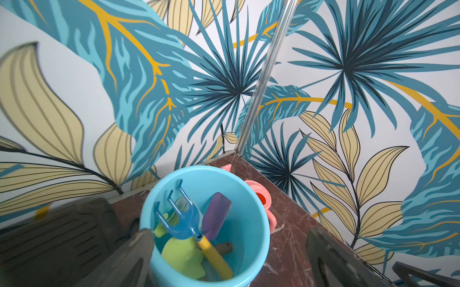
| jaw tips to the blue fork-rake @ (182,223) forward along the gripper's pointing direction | 14.3 centimeters |
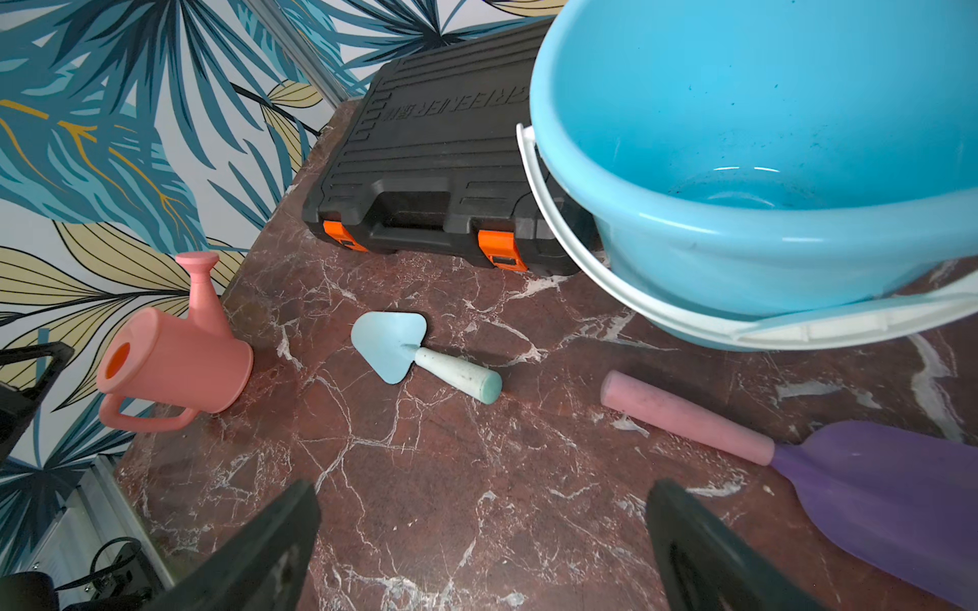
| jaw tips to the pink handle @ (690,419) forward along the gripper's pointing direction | 11.0 centimeters |
